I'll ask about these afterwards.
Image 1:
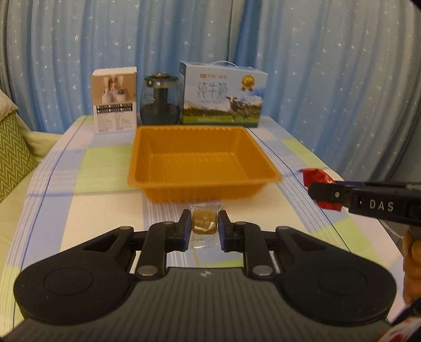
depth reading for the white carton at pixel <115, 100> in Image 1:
50 centimeters
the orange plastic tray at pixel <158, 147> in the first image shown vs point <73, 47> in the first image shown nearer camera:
The orange plastic tray at pixel <158, 147> in the first image shown
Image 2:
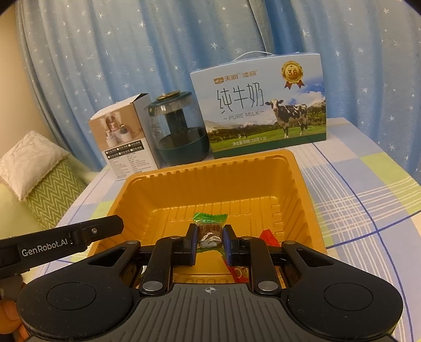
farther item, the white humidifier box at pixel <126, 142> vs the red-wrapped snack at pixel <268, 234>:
The white humidifier box
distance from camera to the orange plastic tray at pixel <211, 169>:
29 centimeters
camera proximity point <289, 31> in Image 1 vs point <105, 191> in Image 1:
Point <105, 191> in Image 1
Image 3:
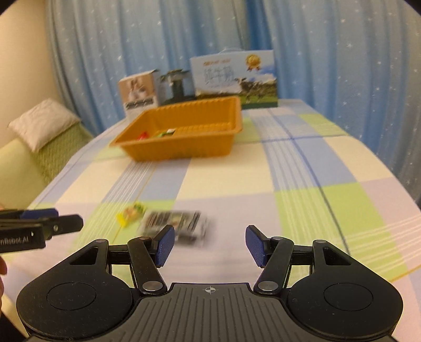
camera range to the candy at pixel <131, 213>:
27 centimeters
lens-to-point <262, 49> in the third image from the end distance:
67 centimeters
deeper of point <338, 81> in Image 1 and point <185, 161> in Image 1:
Point <338, 81> in Image 1
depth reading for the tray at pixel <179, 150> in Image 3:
38 centimeters
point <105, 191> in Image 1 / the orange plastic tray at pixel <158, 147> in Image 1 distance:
17 centimeters
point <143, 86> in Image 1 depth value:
52 centimeters
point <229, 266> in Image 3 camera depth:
19 centimeters
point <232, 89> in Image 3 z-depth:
60 centimeters
